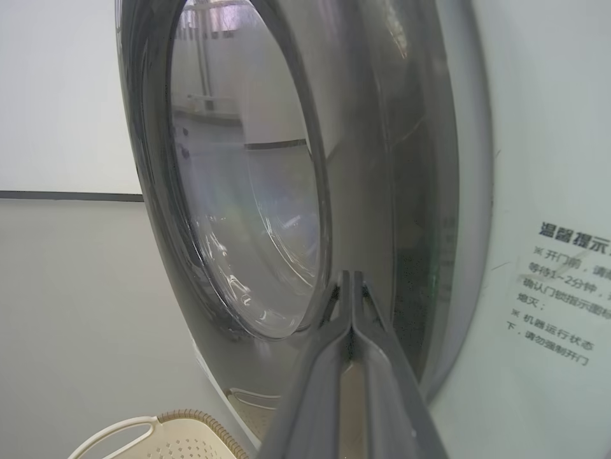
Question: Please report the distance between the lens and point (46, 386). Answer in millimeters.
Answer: 628

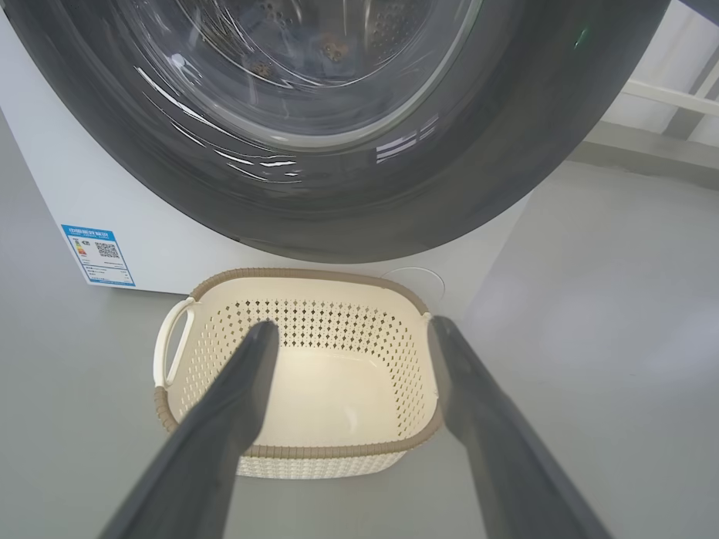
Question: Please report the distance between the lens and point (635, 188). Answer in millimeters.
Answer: 1131

